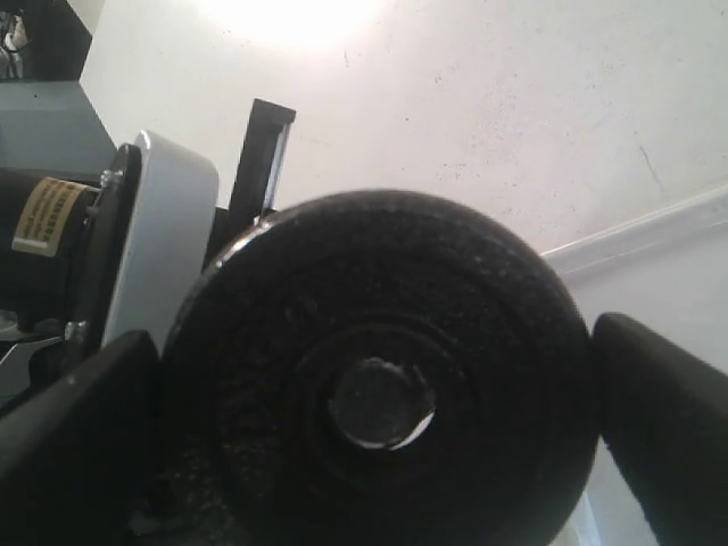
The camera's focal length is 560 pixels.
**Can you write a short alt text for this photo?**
A round black disc with a hole in the middle sits between two dark gripper fingers above a pale, scuffed surface.

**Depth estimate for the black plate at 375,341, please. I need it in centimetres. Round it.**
10 centimeters

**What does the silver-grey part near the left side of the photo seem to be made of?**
It seems to be made of metal.

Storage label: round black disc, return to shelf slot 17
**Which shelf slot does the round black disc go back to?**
It goes back to shelf slot 17.

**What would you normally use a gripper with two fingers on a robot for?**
It is normally used to grasp, hold and move objects.

